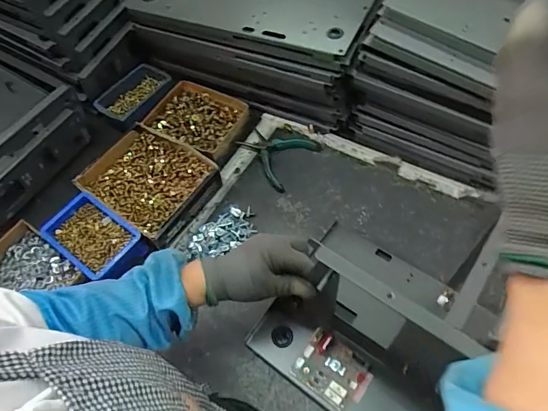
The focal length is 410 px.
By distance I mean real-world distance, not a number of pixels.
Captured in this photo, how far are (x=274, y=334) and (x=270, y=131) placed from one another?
40.4cm

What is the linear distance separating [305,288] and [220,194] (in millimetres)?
316

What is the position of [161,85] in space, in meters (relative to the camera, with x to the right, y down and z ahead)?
(-0.237, -0.254, 0.865)

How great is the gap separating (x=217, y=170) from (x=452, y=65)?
1.311 feet

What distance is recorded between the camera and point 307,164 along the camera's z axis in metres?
0.760

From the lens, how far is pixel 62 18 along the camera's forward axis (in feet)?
2.497

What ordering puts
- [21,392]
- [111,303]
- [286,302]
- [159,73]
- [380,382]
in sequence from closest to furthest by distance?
[21,392], [111,303], [380,382], [286,302], [159,73]

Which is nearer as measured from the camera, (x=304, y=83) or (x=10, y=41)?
(x=304, y=83)

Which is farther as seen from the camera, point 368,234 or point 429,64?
point 368,234

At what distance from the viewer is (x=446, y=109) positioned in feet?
2.049

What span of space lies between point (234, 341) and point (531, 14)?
1.747 feet

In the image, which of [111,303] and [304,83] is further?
[304,83]

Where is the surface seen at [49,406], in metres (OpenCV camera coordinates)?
(-0.129, 0.116, 0.235)

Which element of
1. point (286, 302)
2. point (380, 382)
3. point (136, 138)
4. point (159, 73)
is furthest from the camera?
point (159, 73)

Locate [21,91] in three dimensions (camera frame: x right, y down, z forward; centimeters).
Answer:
(-53.2, -24.0, 86.4)

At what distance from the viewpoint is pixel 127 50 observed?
850mm

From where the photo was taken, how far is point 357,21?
647 millimetres

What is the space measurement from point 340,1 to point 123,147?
18.25 inches

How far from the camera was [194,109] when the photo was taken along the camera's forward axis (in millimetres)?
828

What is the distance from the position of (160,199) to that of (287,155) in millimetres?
244

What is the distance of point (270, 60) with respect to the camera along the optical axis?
678 mm

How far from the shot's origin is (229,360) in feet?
1.922

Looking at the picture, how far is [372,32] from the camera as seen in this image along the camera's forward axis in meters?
0.588
